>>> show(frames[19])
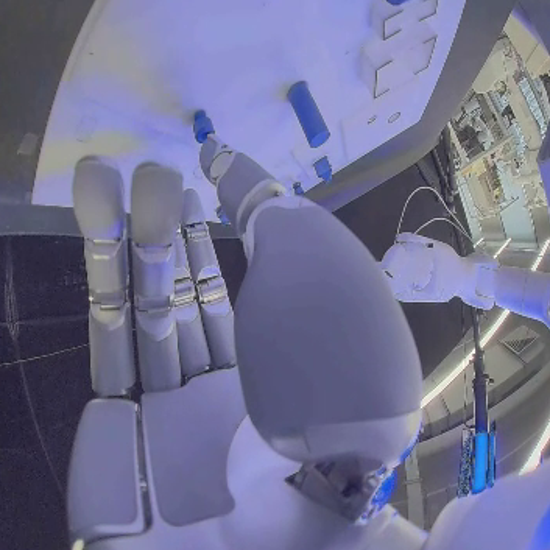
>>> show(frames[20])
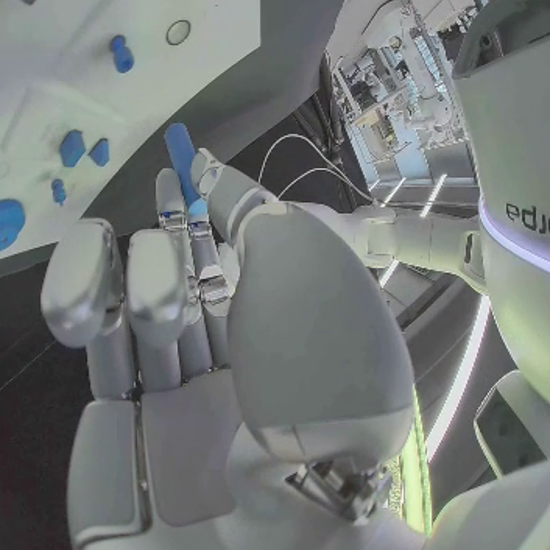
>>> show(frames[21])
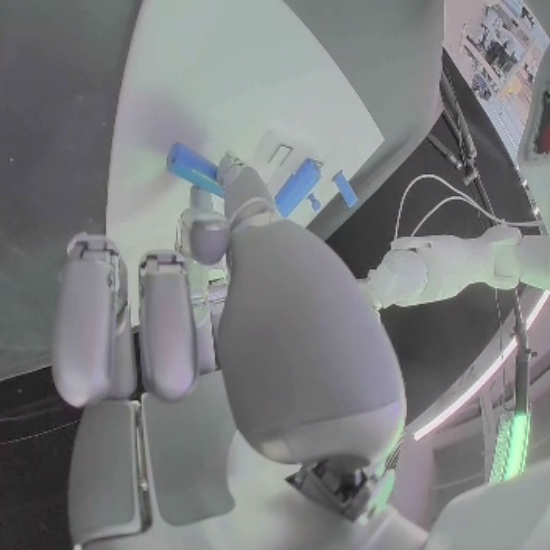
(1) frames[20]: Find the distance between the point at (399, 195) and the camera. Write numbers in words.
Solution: Four hundred twenty centimetres.
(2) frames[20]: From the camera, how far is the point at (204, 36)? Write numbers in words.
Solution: Thirteen centimetres.
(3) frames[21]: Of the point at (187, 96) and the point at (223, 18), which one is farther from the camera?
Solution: The point at (187, 96).
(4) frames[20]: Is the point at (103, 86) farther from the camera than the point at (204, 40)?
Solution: No.
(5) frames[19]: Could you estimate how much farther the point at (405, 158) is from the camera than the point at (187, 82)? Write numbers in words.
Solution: Forty-one centimetres.
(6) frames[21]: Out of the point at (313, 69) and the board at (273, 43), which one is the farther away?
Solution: The point at (313, 69).
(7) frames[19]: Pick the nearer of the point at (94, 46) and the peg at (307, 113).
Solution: The point at (94, 46).
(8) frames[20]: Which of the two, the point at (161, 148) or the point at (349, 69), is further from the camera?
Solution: The point at (349, 69).
